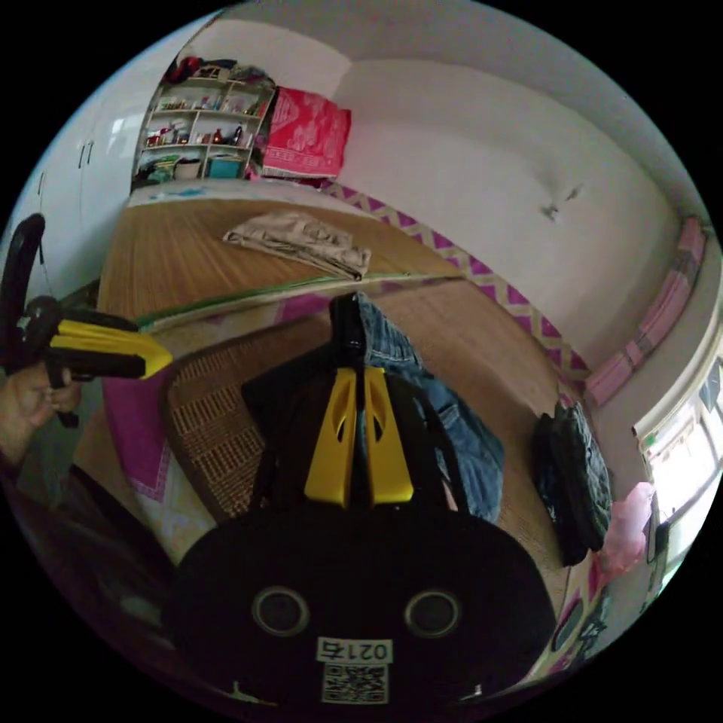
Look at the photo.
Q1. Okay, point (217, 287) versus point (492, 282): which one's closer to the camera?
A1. point (217, 287)

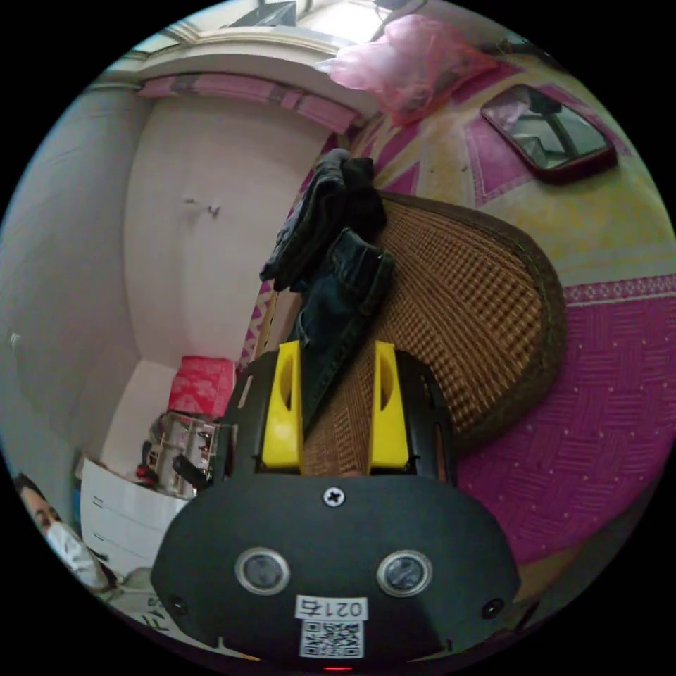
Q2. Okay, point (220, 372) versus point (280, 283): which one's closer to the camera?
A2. point (280, 283)

